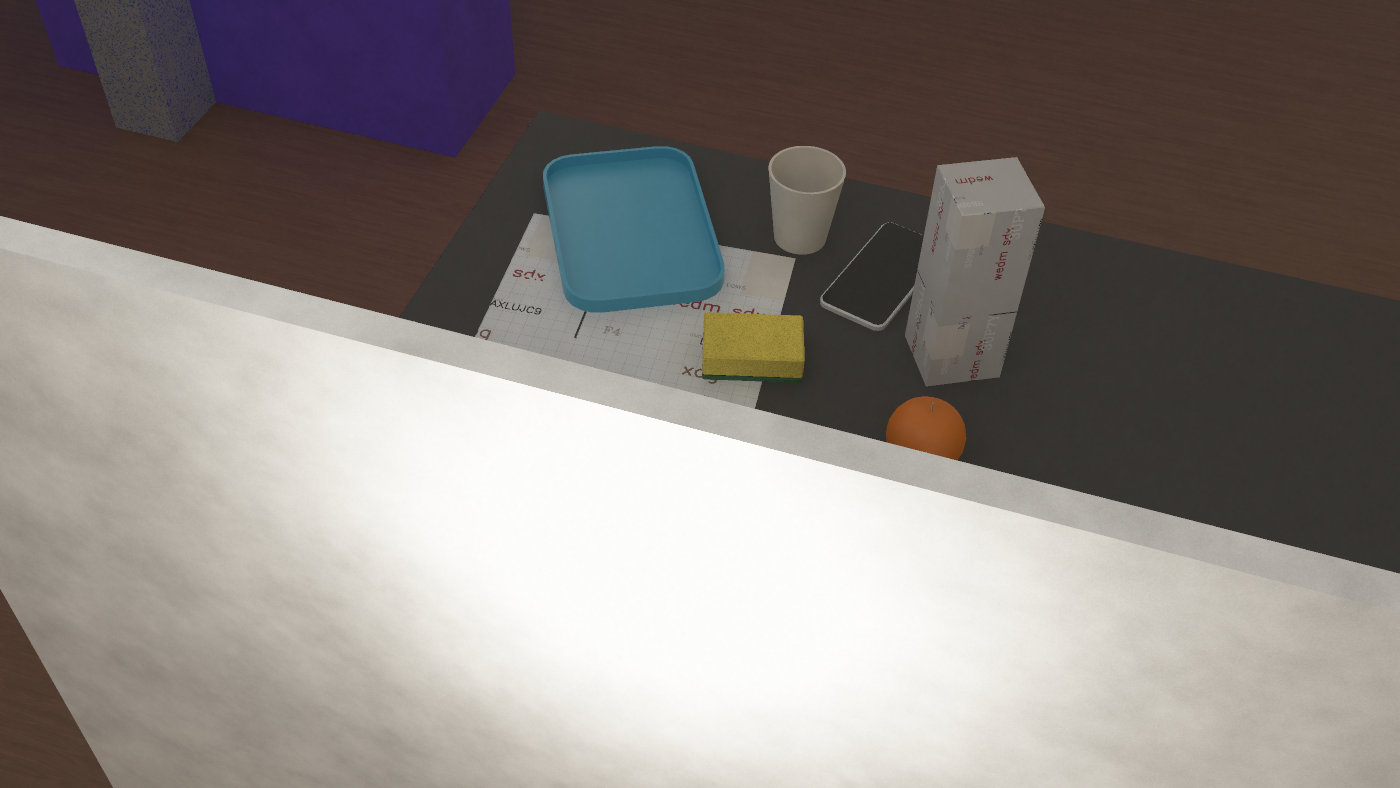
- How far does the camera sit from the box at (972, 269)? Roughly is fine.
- ~1.3 m
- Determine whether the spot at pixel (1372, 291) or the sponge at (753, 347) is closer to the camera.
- the sponge at (753, 347)
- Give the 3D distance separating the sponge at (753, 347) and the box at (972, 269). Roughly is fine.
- ~0.2 m
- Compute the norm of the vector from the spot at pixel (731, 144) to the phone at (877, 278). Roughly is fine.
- ~1.3 m
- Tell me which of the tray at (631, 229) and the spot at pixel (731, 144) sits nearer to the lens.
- the tray at (631, 229)
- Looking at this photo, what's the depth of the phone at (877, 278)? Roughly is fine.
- ~1.5 m
